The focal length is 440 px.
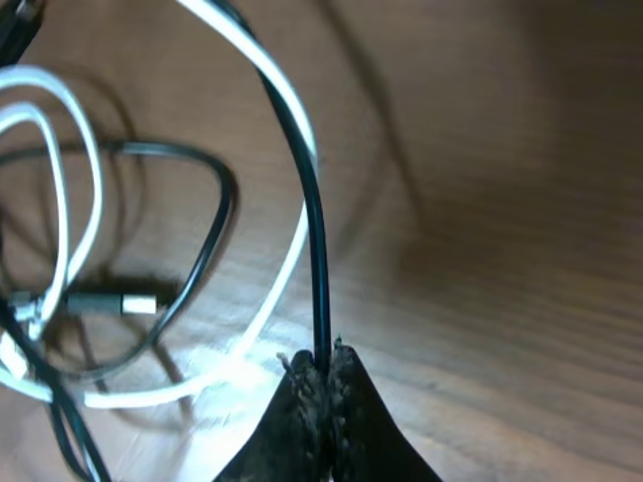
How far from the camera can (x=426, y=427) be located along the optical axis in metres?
0.14

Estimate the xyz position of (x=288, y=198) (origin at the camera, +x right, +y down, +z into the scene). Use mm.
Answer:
(-11, -15, 150)

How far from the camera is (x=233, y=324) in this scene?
15.4cm

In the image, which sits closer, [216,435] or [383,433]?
[383,433]

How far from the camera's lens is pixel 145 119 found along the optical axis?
157 millimetres

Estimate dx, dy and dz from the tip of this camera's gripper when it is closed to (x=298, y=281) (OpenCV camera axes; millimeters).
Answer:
(-6, -20, 55)

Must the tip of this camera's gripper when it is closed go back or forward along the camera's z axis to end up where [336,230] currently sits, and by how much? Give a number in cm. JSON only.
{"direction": "forward", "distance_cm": 5.3}

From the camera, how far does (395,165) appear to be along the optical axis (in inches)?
5.71

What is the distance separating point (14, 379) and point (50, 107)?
4.17 inches

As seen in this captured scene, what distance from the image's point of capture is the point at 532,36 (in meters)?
0.14

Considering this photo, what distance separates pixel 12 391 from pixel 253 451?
0.500ft

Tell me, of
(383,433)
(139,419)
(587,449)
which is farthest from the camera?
(139,419)

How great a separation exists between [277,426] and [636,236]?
0.13 metres

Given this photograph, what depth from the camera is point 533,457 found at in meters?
0.14

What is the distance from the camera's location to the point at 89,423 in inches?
6.37

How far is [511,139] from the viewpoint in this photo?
14.0 cm

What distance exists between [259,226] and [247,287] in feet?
0.07

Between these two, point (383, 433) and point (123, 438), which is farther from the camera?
point (123, 438)

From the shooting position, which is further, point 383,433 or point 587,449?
point 587,449

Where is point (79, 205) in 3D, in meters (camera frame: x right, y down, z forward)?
(-0.091, -0.013, 0.161)

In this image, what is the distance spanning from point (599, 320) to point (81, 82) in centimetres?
19.8

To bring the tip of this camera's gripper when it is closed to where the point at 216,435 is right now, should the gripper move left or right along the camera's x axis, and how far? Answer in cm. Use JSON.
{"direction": "left", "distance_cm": 3.6}

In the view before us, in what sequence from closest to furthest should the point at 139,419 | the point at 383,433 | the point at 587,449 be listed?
the point at 383,433 → the point at 587,449 → the point at 139,419

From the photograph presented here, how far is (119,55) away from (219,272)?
0.09 metres

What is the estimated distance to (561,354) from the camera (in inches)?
5.48

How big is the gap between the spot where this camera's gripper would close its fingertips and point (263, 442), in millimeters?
30

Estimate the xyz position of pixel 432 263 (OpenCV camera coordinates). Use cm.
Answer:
(3.6, 0.7, 14.4)
